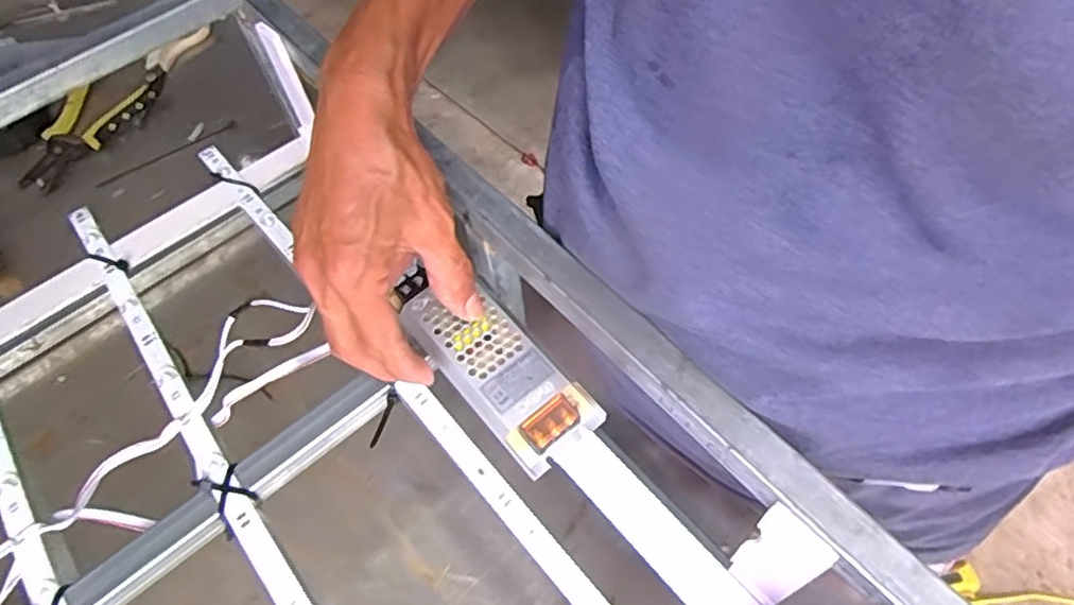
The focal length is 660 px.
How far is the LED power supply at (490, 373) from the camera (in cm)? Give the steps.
Endpoints: (413, 267), (560, 438)
True span ~ 12.9 cm
Span in the image = sqrt((560 - 413)**2 + (438 - 267)**2) = 225 px
Distance = focal length * true span / span in the image = 660 * 12.9 / 225 = 37.8 cm
